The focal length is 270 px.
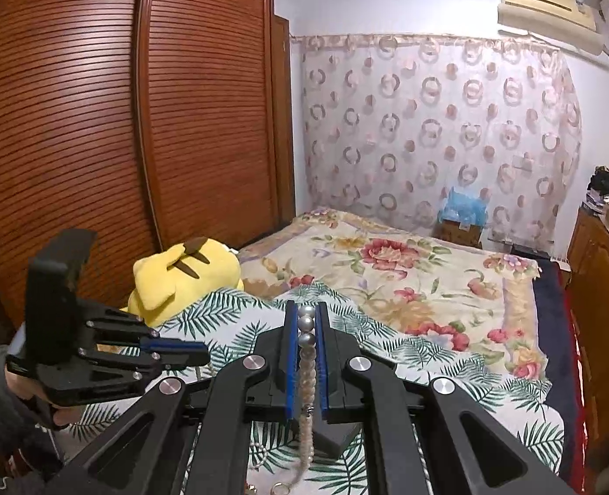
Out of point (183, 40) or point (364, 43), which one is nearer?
point (183, 40)

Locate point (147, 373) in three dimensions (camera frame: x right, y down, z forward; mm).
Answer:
(-113, 91, 155)

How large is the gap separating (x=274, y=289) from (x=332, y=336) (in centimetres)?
89.2

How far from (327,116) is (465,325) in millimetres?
1904

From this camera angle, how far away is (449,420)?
0.170 ft

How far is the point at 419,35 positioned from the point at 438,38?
0.461 feet

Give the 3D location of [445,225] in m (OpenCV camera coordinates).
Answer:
(0.975, -0.147, 1.677)

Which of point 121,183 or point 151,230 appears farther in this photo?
point 151,230

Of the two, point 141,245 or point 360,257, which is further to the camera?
point 360,257

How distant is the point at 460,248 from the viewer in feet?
3.92

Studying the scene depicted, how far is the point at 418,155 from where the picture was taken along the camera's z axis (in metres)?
1.81

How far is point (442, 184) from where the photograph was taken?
5.902 ft

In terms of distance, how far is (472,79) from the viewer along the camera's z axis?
1.34 meters

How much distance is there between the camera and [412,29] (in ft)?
4.56

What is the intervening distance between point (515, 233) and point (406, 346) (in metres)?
1.59

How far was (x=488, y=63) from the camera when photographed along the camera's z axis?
1207 millimetres

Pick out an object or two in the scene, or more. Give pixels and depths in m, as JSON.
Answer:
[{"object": "wardrobe", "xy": [102, 133], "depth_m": 0.641}]

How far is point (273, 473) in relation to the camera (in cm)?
22.2
